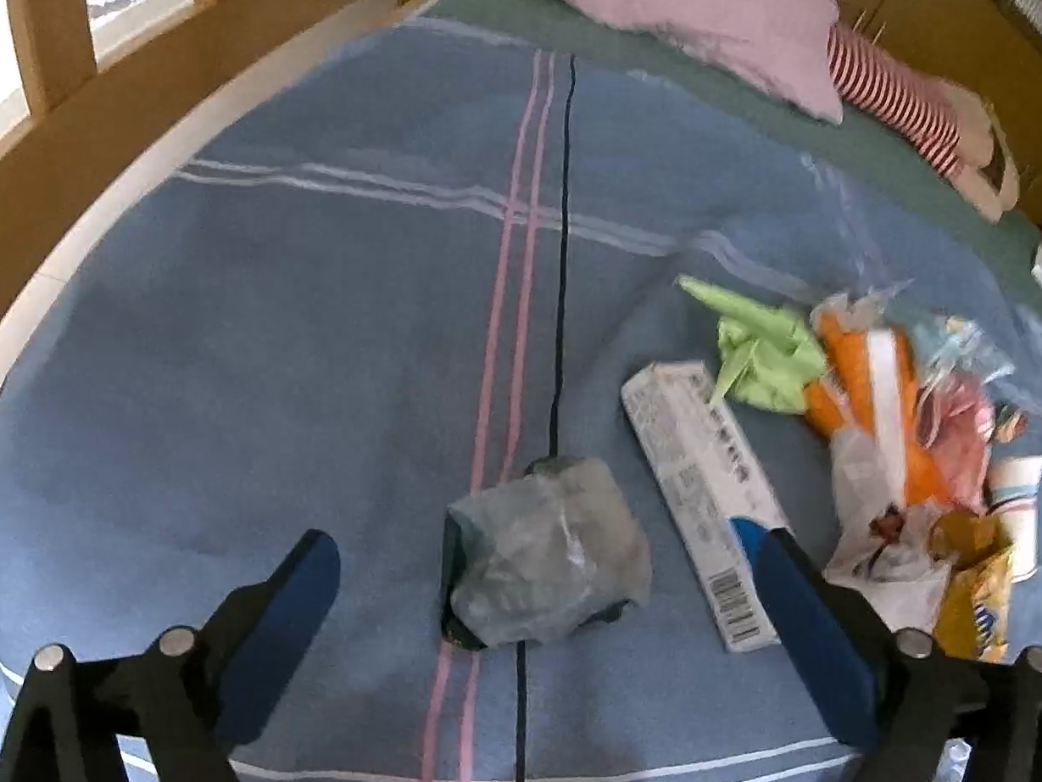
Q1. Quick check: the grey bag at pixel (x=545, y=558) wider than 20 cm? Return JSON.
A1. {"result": false}

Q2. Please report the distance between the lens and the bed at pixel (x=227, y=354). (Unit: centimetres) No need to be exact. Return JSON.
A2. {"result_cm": 21}

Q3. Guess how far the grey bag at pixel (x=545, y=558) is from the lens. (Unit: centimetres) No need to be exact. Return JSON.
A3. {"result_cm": 15}

